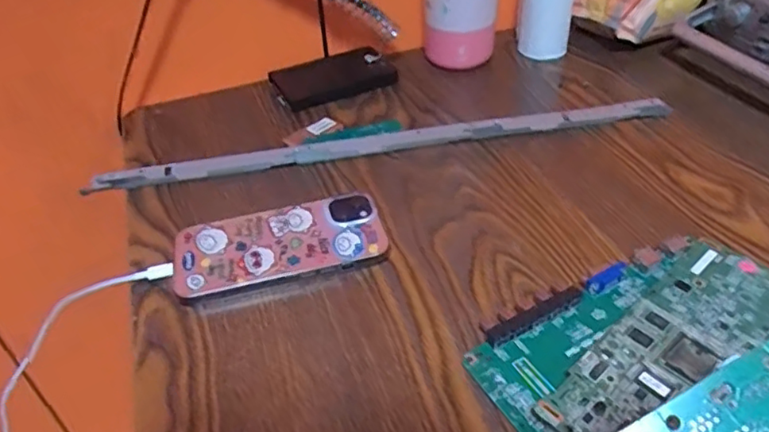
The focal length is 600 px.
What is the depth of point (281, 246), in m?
0.415
